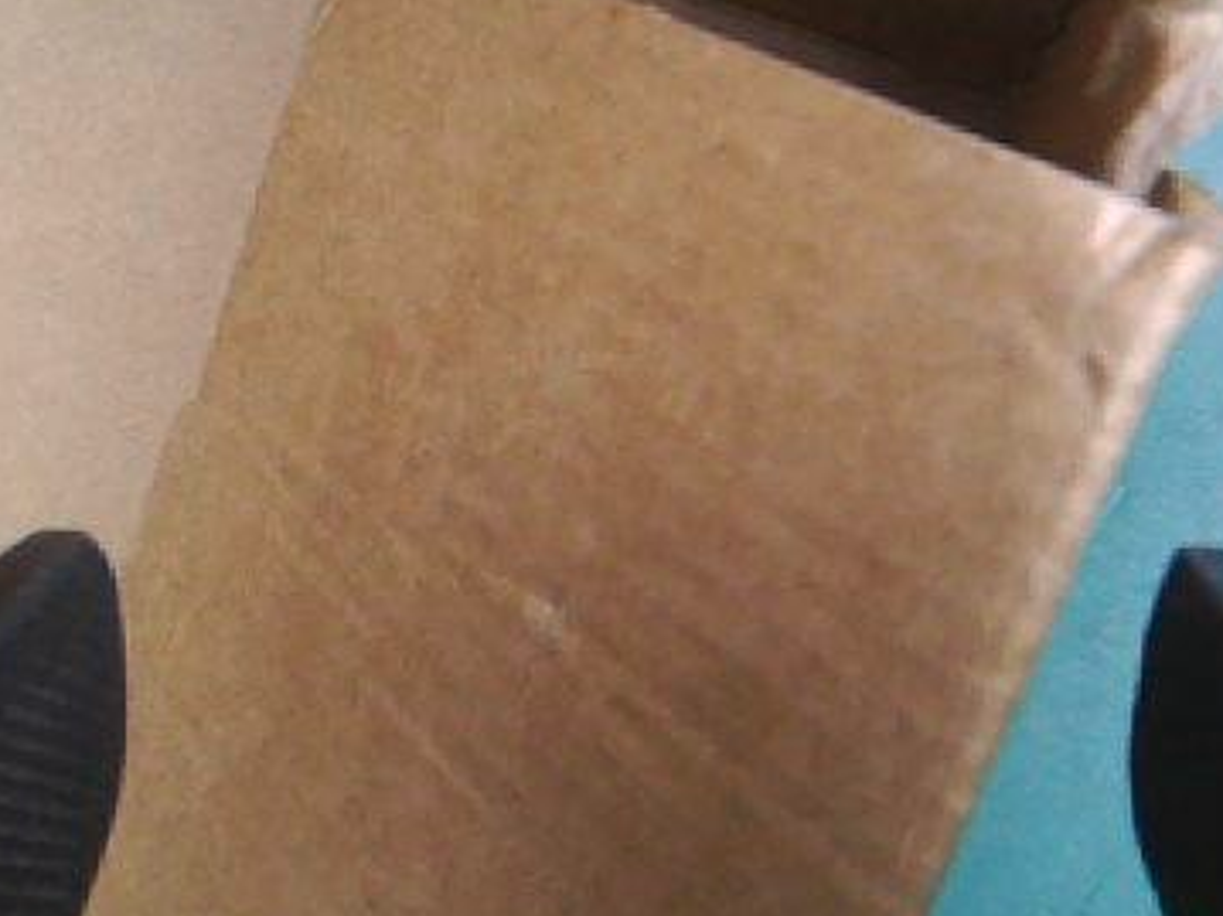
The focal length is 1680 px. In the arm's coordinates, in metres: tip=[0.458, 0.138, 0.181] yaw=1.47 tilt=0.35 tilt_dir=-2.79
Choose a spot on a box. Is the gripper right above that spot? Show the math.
Box: pixel (195, 66)
Spot straight below the gripper: (739, 426)
Error right in the picture ~ -0.075 m
Error up in the picture ~ 0.046 m
Picture right, in the arm's axes = (cos(yaw), sin(yaw)) = (cos(1.47), sin(1.47)) = (0.101, 0.995)
Picture up, in the arm's axes = (-sin(yaw), cos(yaw)) = (-0.995, 0.101)
Move = error right * picture right + error up * picture up = -0.075 * (0.101, 0.995) + 0.046 * (-0.995, 0.101) = (-0.053, -0.070) m
Goal = tip + move = (0.458, 0.138) + (-0.053, -0.070) = (0.405, 0.068) m
Length of the move = sqrt((-0.053)**2 + (-0.070)**2) = 0.088 m
Lined up (within 0.02 m)? 0.088 >= 0.02, so no
